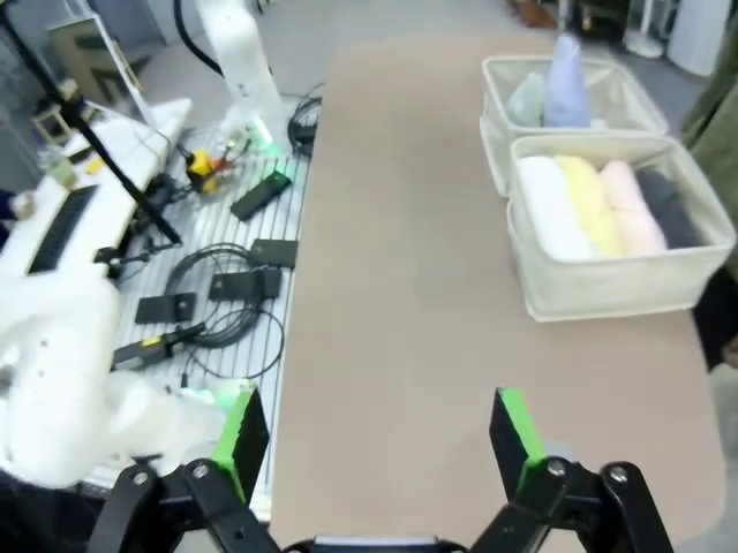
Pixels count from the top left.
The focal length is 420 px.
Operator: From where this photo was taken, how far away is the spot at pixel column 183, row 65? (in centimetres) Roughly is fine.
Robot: 307 cm.
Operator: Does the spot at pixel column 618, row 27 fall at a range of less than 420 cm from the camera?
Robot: Yes.
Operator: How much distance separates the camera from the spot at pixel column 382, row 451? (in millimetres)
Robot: 477 mm.
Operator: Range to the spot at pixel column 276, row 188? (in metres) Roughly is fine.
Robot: 0.94 m.
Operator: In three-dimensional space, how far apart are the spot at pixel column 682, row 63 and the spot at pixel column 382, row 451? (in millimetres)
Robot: 3522 mm.
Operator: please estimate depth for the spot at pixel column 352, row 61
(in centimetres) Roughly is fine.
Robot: 96 cm.
